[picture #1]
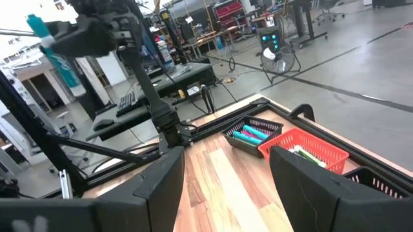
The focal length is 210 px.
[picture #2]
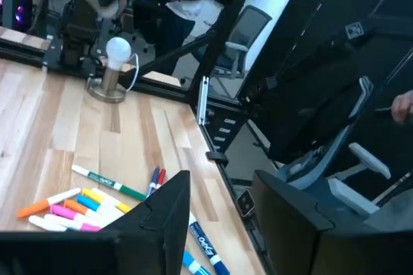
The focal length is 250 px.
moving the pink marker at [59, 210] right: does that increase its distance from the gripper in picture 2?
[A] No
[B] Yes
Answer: A
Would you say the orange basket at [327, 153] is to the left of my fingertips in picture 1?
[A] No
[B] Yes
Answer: A
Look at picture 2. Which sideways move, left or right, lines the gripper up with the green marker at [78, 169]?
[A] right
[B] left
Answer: B
